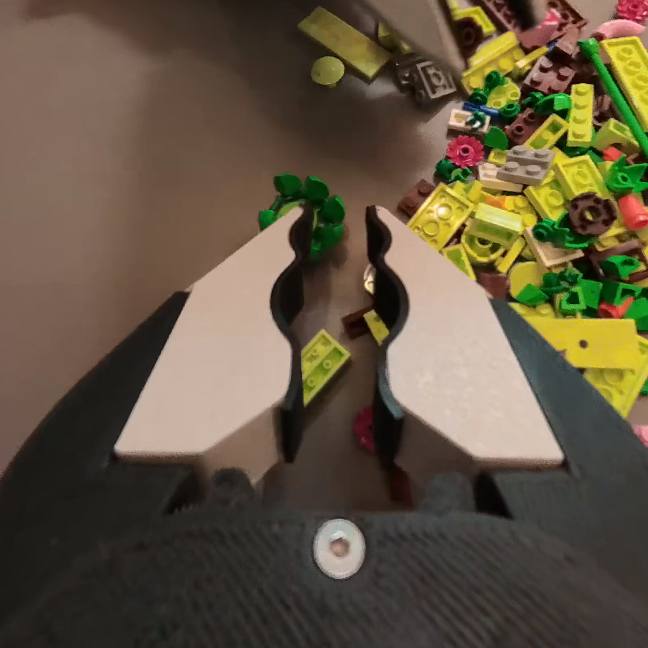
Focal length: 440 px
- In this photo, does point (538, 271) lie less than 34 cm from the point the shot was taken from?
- yes
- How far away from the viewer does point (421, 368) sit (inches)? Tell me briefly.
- From the viewpoint of this photo, point (421, 368) is 3.1 in away.
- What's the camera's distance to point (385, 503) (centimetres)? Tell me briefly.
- Along the camera's viewing axis, point (385, 503) is 15.8 cm out.
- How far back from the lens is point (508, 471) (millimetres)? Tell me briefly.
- The distance between the lens and point (508, 471) is 66 mm.
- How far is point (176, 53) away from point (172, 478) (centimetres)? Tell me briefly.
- Measured point to point, point (176, 53) and point (172, 478) are 21.0 cm apart.
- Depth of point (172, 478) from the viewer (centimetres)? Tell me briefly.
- The estimated depth of point (172, 478) from the camera is 6.6 cm.
